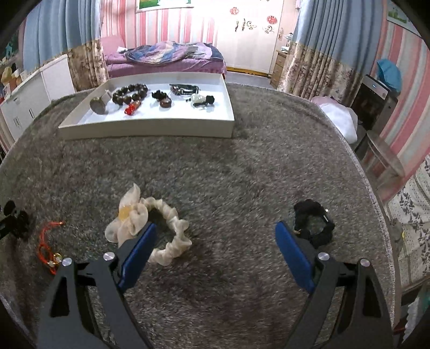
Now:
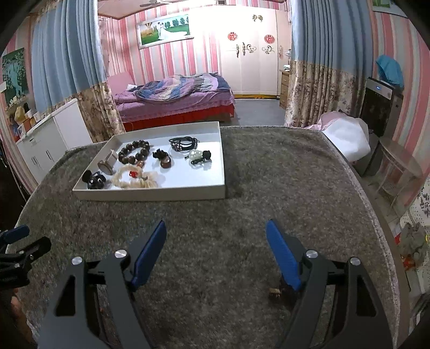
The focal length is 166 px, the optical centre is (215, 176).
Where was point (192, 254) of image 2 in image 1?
[197, 188]
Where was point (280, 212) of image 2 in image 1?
[285, 158]
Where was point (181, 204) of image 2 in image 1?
[183, 139]
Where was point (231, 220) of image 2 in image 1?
[239, 157]
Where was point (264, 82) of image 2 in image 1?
[258, 60]
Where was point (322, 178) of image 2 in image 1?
[321, 140]
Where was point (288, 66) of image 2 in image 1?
[286, 48]
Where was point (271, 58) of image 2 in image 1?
[269, 38]
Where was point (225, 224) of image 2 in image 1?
[233, 161]
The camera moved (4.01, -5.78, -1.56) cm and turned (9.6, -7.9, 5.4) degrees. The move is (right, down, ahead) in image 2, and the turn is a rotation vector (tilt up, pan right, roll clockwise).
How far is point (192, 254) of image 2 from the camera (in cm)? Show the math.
Same point in image 1: (197, 188)
Lens distortion: too large to triangulate
Depth by eye ≈ 20.3 cm
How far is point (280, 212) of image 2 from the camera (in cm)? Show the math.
Same point in image 1: (285, 158)
Lens distortion: too large to triangulate
Depth by eye ≈ 24.4 cm
